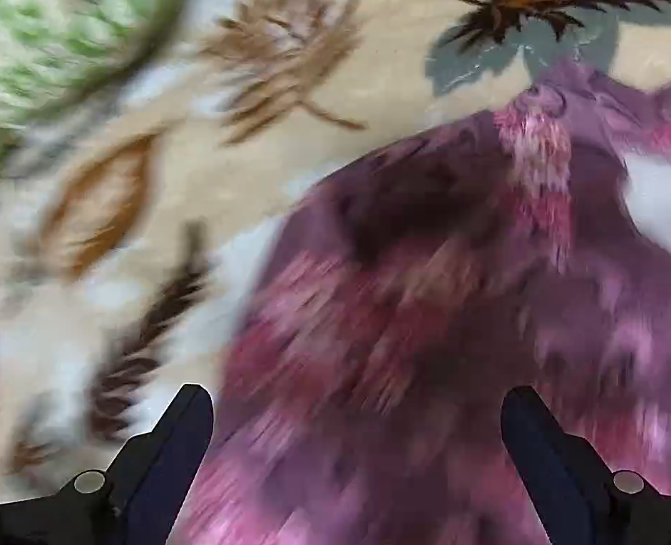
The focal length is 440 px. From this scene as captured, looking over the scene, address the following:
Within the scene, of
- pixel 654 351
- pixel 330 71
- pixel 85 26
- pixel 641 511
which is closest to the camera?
pixel 641 511

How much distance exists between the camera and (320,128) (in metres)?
0.143

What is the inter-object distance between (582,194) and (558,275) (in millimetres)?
23

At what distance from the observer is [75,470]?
0.546 feet

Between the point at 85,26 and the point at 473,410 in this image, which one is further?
the point at 85,26

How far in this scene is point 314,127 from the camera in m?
0.145

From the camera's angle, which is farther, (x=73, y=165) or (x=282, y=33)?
(x=73, y=165)

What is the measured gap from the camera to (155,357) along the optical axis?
0.154 meters

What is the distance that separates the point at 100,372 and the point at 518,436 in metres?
0.164

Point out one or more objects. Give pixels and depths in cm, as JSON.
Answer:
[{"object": "green pillow", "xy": [39, 27], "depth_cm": 19.1}, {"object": "purple floral garment", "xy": [524, 377], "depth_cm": 9.7}]

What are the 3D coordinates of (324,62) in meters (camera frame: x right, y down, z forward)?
(-0.004, -0.079, 0.152)

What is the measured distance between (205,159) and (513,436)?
0.146 metres

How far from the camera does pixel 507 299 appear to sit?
0.104 meters

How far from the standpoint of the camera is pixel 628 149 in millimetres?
96

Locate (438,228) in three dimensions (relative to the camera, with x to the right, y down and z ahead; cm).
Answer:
(2.8, -1.2, 11.7)

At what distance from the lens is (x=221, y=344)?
0.141m

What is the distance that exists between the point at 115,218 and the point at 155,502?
0.152 m

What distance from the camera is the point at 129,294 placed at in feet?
0.557
